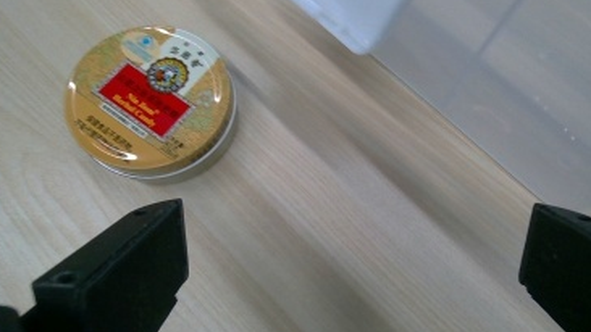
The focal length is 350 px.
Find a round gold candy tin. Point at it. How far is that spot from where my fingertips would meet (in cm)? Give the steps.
Where the fingertips would meet: pixel (345, 205), depth ≈ 11.2 cm
Round gold candy tin: pixel (150, 92), depth ≈ 15.0 cm
Forward = object depth − fingertip depth = 15.0 − 11.2 = 3.8 cm
Right of the fingertips ≈ -8.0 cm
Down from the fingertips ≈ -4.6 cm
Distance = √(forward² + right² + down²) = √(3.8² + (-8.0)² + (-4.6)²) = 10.0 cm
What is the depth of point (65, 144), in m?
0.165
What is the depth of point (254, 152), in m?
0.169
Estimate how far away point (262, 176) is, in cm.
16.6
